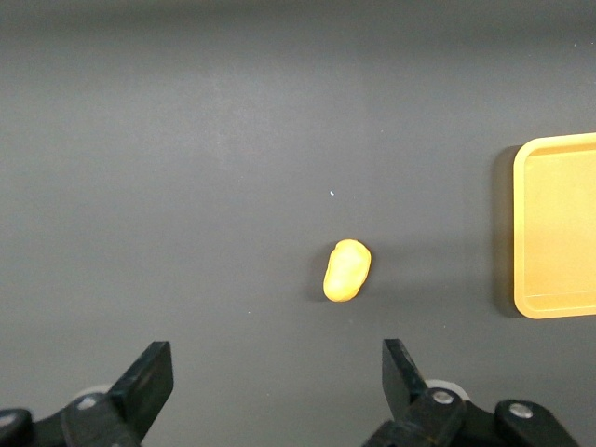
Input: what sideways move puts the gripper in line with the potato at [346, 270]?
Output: 0.073 meters to the right
